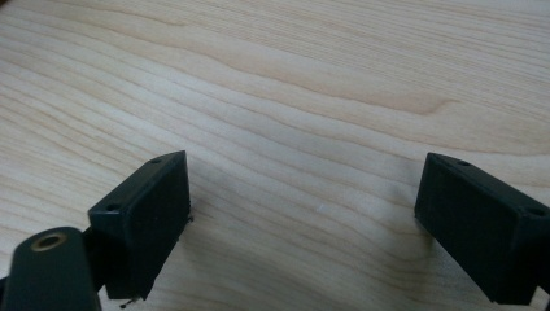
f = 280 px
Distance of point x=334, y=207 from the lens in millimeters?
104
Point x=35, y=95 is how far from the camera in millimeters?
128
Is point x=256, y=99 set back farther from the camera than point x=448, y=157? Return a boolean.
true
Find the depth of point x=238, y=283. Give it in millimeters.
93
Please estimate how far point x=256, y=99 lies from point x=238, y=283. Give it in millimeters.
75
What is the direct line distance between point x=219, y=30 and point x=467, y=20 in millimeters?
133
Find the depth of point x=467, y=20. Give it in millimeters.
150
